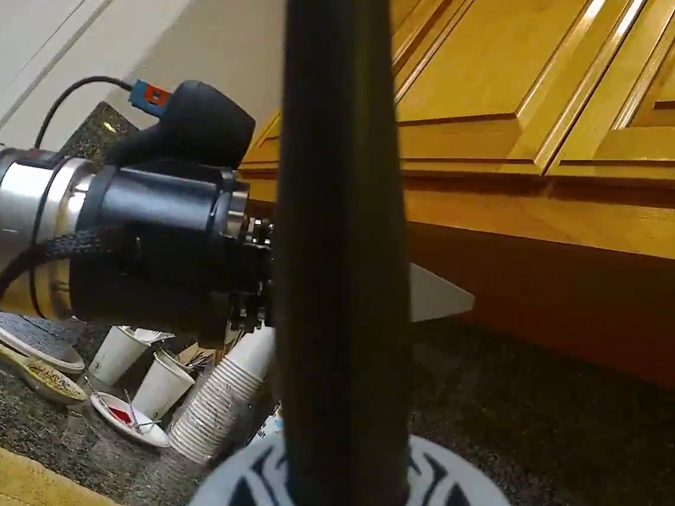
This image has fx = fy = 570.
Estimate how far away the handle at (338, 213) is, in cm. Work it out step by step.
Physical span ≈ 1.9 cm
Opposite edges: (275, 215), (404, 211)
Apparent span = √((404 - 275)² + (215 - 211)²) = 129 px
Distance from the camera = focal length × physical span / apparent span = 570 × 1.9 / 129 = 8.4 cm
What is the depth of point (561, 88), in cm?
58.5
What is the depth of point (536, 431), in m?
0.72
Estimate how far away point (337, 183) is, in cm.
8.1
